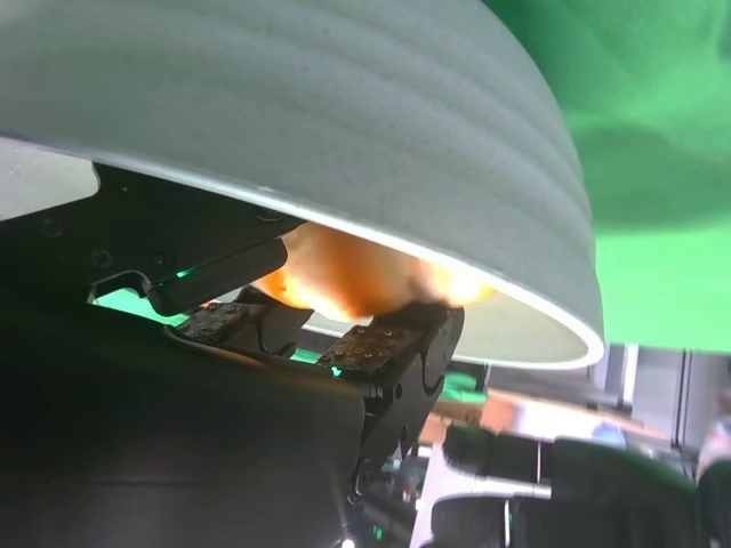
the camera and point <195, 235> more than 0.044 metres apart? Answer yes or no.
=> Yes
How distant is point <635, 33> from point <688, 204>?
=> I get 0.112 metres.
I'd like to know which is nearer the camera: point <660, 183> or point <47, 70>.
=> It looks like point <47, 70> is nearer.
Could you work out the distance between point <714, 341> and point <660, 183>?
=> Roughly 0.318 metres.
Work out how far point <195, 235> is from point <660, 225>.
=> approx 0.236 metres
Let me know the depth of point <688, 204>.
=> Maybe 0.207 metres.
